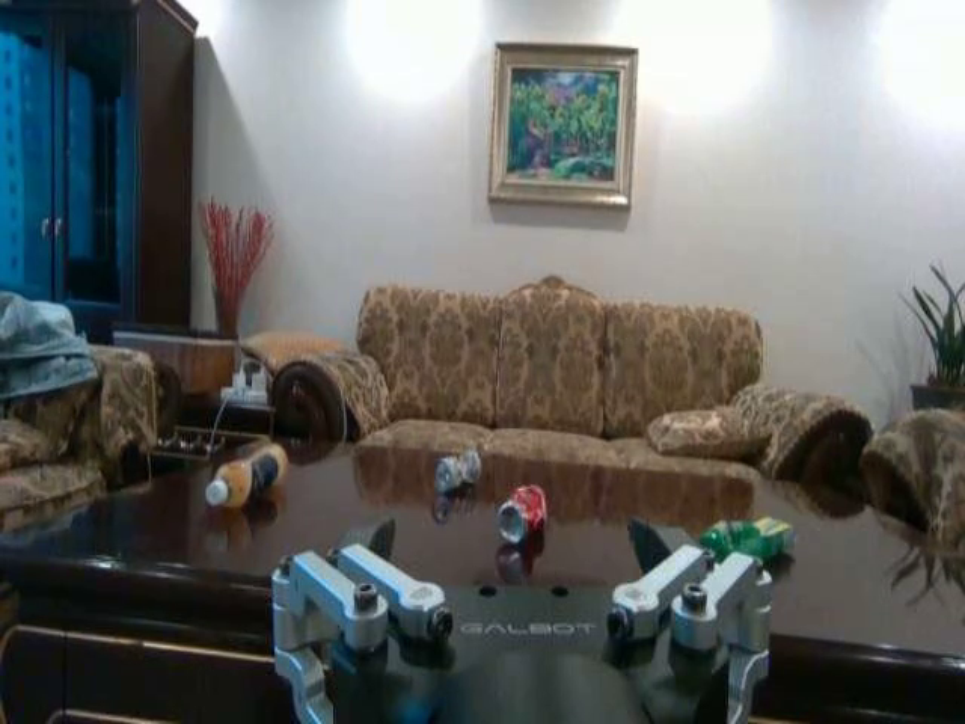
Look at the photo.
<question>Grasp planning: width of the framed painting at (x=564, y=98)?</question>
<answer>78.5 cm</answer>
